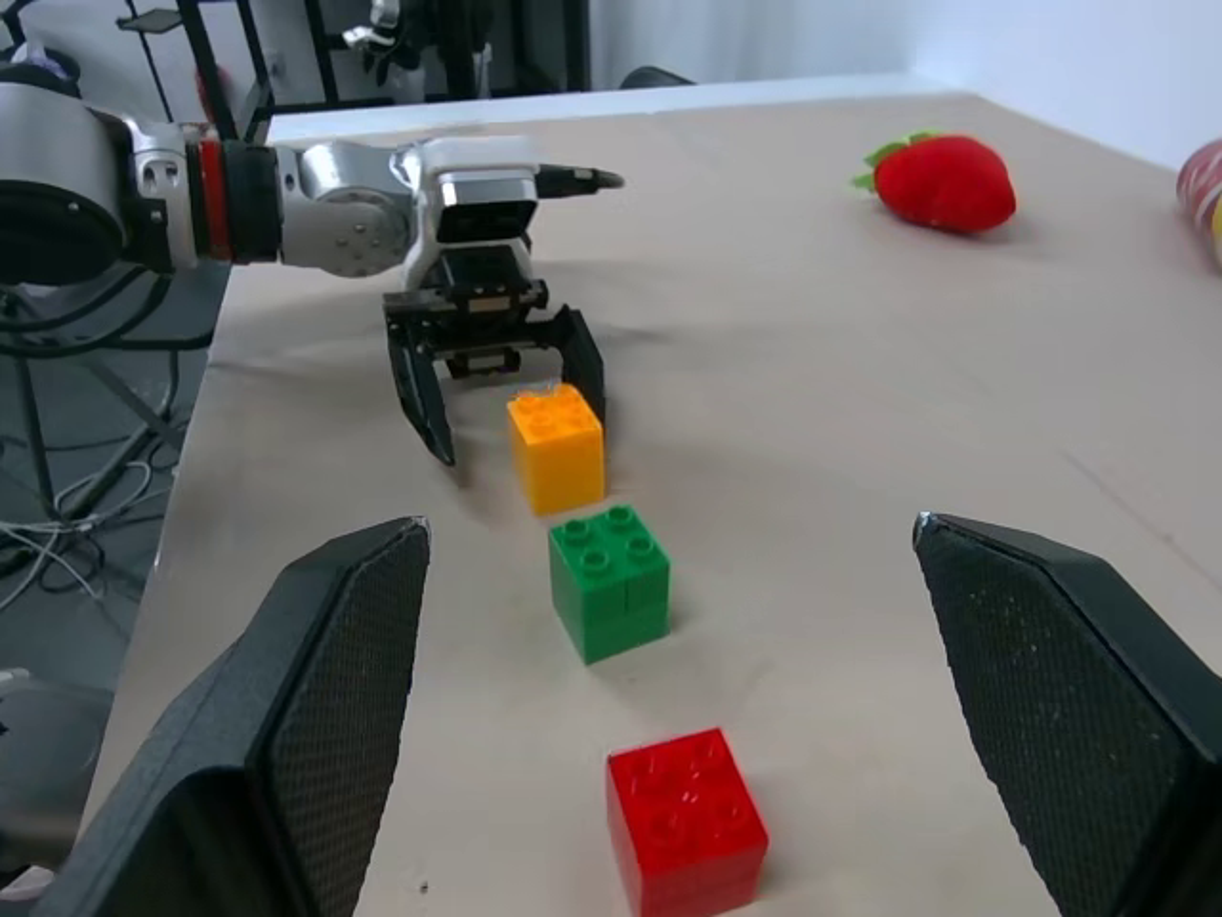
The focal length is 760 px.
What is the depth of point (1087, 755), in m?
0.07
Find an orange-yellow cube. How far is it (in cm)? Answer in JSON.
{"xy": [554, 425], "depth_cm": 28.7}
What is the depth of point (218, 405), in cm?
36.8
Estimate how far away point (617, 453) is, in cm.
33.4
